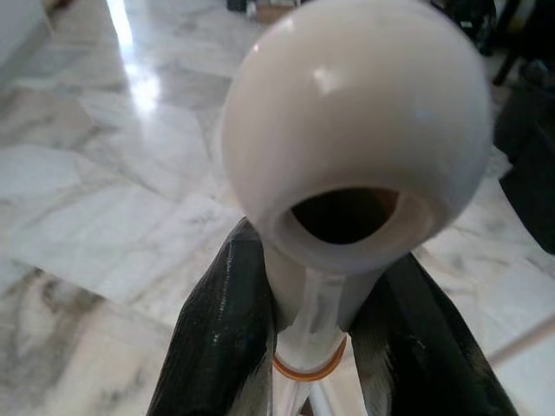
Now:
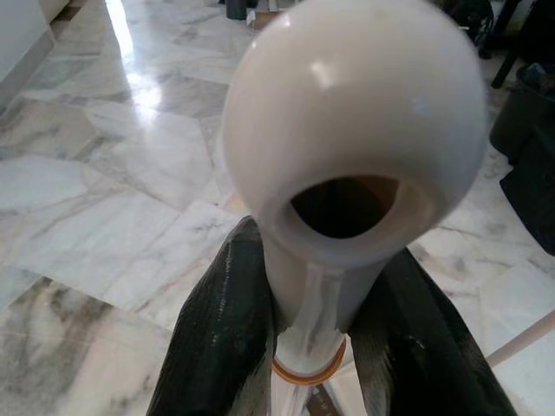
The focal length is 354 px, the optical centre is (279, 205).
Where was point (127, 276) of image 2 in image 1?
[120, 267]
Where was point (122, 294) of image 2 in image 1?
[115, 286]
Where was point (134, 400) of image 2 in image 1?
[126, 394]
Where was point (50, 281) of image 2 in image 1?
[42, 272]
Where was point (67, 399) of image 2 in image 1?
[56, 391]
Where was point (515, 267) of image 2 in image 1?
[513, 265]
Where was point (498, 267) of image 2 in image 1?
[496, 265]
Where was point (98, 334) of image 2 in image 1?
[89, 326]
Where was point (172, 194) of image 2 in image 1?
[168, 186]
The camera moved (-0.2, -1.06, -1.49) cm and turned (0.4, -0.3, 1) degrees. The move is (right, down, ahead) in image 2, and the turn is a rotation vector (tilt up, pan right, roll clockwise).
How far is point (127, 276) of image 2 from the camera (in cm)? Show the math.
In image 1: (120, 267)
Lens distortion: small
Corrected for the turn = (120, 267) rotated by (-0.4, 0.3, -1) degrees = (123, 272)
Parallax in x = 123 - 127 = -4 px, too small to triangulate
Depth by eye: about 94.3 cm
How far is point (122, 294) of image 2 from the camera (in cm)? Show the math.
In image 1: (115, 286)
Lens distortion: small
Corrected for the turn = (115, 286) rotated by (-0.4, 0.3, -1) degrees = (118, 291)
Parallax in x = 118 - 122 = -4 px, too small to triangulate
Depth by eye: about 91.0 cm
